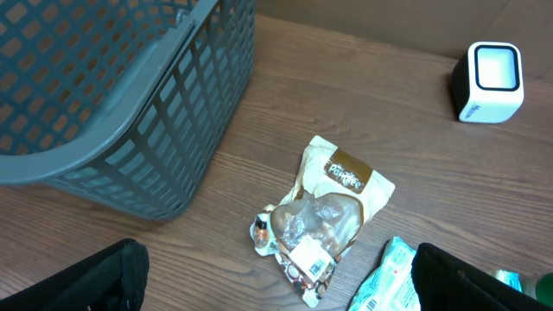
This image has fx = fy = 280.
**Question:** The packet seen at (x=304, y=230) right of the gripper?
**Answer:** Yes.

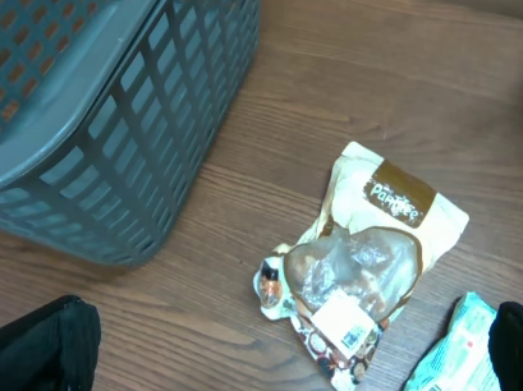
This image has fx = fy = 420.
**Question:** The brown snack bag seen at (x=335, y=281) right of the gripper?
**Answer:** Yes.

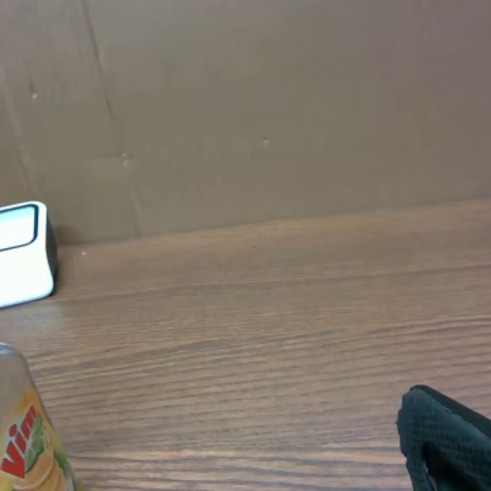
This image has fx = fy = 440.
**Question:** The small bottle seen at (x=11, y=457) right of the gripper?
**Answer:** No.

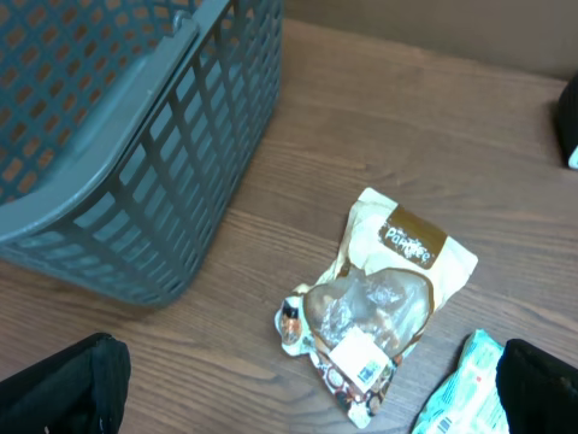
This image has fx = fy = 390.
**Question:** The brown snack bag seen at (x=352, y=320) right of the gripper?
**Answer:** Yes.

